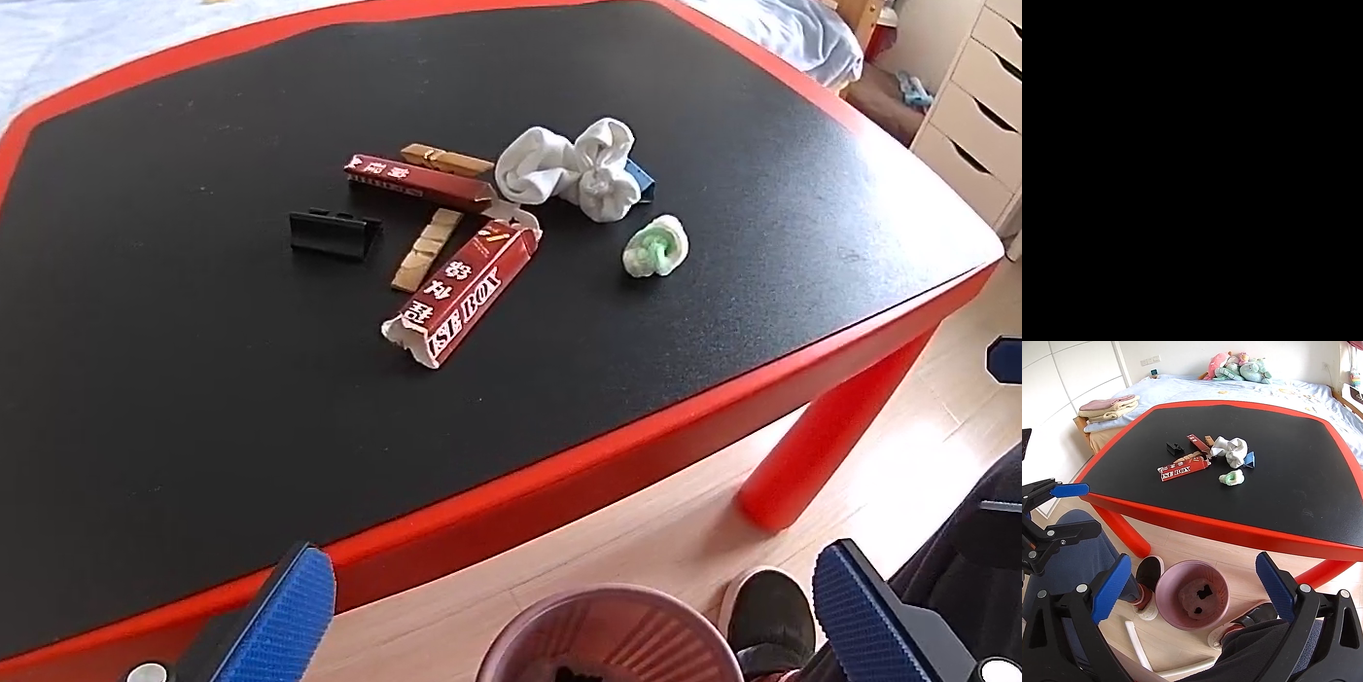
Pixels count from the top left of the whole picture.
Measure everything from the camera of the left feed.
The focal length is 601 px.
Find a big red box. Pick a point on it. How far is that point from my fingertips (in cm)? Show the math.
Where the fingertips would meet: at (574, 544), depth ≈ 13.1 cm
Big red box: at (465, 293), depth ≈ 23.7 cm
Forward = object depth − fingertip depth = 23.7 − 13.1 = 10.6 cm
Right of the fingertips ≈ -4.4 cm
Down from the fingertips ≈ -7.2 cm
Straight-line distance = √(forward² + right² + down²) = √(10.6² + (-4.4)² + (-7.2)²) = 13.5 cm
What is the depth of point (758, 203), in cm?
33.5
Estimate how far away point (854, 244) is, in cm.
32.8
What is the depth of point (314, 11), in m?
0.450
